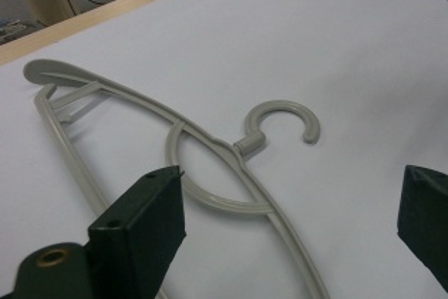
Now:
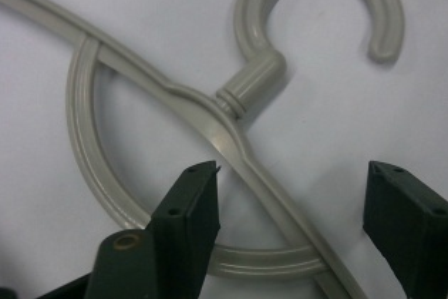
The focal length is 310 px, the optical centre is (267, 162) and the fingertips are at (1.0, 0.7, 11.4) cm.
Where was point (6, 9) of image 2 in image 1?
[144, 110]
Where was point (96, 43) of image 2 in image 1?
[183, 122]
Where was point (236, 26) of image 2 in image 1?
[245, 123]
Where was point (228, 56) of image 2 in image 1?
[239, 134]
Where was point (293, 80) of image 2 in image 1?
[269, 146]
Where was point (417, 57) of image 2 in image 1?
[326, 142]
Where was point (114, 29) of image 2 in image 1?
[191, 118]
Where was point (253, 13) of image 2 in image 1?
[254, 119]
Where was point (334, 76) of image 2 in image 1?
[287, 146]
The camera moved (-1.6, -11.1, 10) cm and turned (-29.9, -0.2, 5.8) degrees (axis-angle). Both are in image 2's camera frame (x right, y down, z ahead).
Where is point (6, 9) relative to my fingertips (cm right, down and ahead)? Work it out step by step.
Match in image 1: (144, 110)
Lens distortion: small
Corrected for the turn = (144, 110) rotated by (29.9, 0.2, -5.8) degrees = (98, -74)
Disparity in x = 98 - 6 = 92 px
Pixels from centre = 98 - 267 = -169 px
Depth = (focal length * move right - pixels from centre * move ahead) / disparity = (310 * (-1.6) - (-169) * 10) / 92 = (-496 - (-1690)) / 92 = 1194 / 92 = 13.0 cm
Right of the camera = (x - centre x) * depth / focal length = (6 - 267) * 13.0 / 310 = -10.9 cm
Down from the camera = (y - centre y) * depth / focal length = (9 - 162) * 13.0 / 310 = -6.4 cm
From the fingertips = (right, down, depth) - fingertips = (-10.9, -6.4, 13.0) - (1.0, 0.7, 11.4) = (-11.9, -7.1, 1.6) cm
Between the fingers? no
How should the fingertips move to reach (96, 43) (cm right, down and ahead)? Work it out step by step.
Match in image 1: (183, 122)
Lens distortion: small
Corrected for the turn = (183, 122) rotated by (29.9, 0.2, -5.8) degrees = (151, -61)
Disparity in y = -61 - 43 = -104 px
Pixels from centre = -61 - 162 = -223 px
Depth = (focal length * move down - pixels from centre * move ahead) / disparity = (310 * (-11.1) - (-223) * 10) / (-104) = (-3441 - (-2230)) / (-104) = -1211 / (-104) = 11.6 cm
Right of the camera = (x - centre x) * depth / focal length = (96 - 267) * 11.6 / 310 = -6.4 cm
Down from the camera = (y - centre y) * depth / focal length = (43 - 162) * 11.6 / 310 = -4.5 cm
From the fingertips = (right, down, depth) - fingertips = (-6.4, -4.5, 11.6) - (1.0, 0.7, 11.4) = (-7.4, -5.2, 0.2) cm
Between the fingers? no
